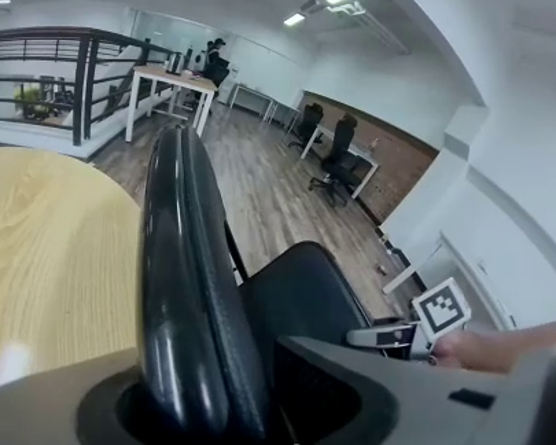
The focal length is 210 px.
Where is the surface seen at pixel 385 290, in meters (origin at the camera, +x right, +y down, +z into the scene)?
(1.084, 0.654, 1.962)

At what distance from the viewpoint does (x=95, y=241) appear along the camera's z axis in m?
0.195

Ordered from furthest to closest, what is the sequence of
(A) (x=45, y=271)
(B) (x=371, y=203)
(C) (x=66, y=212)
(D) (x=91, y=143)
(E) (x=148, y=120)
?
1. (B) (x=371, y=203)
2. (E) (x=148, y=120)
3. (D) (x=91, y=143)
4. (C) (x=66, y=212)
5. (A) (x=45, y=271)

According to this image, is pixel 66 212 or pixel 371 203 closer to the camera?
pixel 66 212

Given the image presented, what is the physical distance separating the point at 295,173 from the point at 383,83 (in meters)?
2.684

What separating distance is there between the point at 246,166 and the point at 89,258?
2.595 metres

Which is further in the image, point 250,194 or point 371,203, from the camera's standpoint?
point 371,203

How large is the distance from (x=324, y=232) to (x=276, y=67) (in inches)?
227.45

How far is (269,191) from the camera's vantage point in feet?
7.831

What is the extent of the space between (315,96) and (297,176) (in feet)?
12.452

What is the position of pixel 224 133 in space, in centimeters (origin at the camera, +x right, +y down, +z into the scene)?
(-90.1, -158.7, 345.5)

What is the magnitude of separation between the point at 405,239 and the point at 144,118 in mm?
4093

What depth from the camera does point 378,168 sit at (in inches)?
141.85

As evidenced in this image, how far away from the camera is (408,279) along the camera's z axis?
2.512 metres

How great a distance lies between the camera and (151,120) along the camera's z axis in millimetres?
2559

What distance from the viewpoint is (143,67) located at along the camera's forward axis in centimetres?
164.4

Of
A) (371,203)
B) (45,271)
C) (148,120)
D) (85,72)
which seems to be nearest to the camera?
(45,271)

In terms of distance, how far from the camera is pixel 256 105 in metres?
6.073

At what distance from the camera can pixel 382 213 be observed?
3360mm

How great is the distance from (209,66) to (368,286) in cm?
470.0

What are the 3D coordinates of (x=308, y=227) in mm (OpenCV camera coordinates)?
(313, 49, 2168)

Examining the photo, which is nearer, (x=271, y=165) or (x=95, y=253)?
(x=95, y=253)

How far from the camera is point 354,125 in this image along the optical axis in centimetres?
293.0
